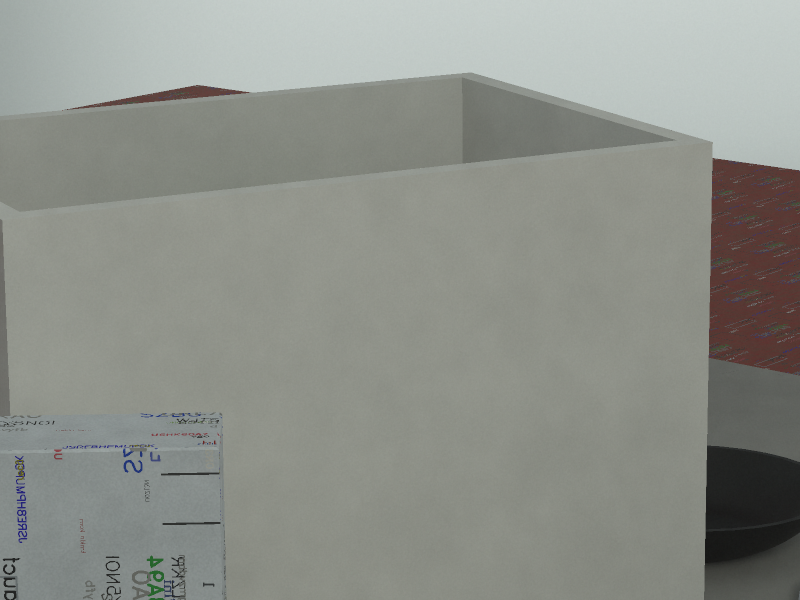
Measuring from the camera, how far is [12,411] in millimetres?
1027

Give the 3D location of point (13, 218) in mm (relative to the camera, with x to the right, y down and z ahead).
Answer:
(-137, -29, 1012)

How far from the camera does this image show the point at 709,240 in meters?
1.153

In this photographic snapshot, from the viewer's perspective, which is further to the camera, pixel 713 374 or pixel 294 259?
pixel 713 374

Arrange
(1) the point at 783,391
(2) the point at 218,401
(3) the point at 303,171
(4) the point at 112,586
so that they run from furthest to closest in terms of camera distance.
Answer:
(1) the point at 783,391
(3) the point at 303,171
(2) the point at 218,401
(4) the point at 112,586

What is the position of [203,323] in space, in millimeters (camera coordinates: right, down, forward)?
(-73, 9, 1055)

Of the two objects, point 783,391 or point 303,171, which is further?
point 783,391

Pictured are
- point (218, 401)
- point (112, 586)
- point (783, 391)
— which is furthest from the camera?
point (783, 391)

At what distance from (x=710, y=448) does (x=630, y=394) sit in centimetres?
25.7

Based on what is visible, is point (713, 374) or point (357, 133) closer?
point (357, 133)

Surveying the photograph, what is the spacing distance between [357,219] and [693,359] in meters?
0.169

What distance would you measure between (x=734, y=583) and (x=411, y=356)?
0.261 m

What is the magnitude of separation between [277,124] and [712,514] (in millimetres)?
293

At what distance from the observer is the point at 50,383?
1031 mm

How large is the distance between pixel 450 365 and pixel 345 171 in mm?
200

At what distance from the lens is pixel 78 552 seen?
2.956 ft

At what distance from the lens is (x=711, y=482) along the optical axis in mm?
1390

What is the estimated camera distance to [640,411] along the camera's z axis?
115.5 centimetres

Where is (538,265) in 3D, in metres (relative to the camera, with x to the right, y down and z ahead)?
(0.054, -0.014, 1.118)

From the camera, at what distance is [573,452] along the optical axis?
1.144 m

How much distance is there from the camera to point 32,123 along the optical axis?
1210 mm

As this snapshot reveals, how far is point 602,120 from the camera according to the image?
119.7 centimetres

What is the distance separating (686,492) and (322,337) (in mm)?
187
